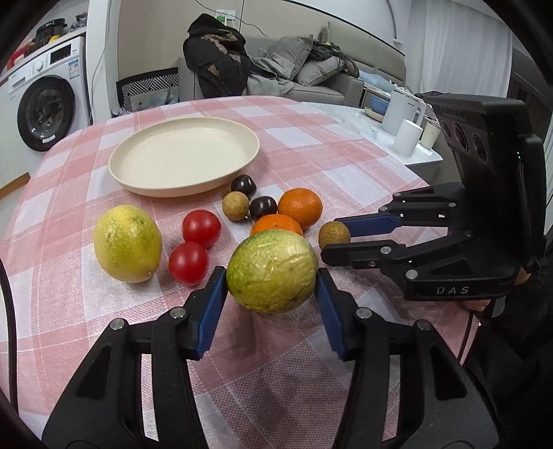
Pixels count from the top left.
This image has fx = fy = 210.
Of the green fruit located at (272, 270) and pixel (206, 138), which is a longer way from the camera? Pixel (206, 138), by depth.
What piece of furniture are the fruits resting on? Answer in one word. Table
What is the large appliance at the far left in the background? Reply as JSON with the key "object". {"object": "washing machine"}
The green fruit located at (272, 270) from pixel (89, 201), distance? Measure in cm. I'd say 28.3 cm.
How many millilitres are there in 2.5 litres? 2500 millilitres
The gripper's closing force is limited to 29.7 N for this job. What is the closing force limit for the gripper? 29.7 N
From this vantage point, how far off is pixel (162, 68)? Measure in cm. Pixel (162, 68) sits about 145.6 cm away.
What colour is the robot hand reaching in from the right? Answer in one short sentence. The robot hand is black.
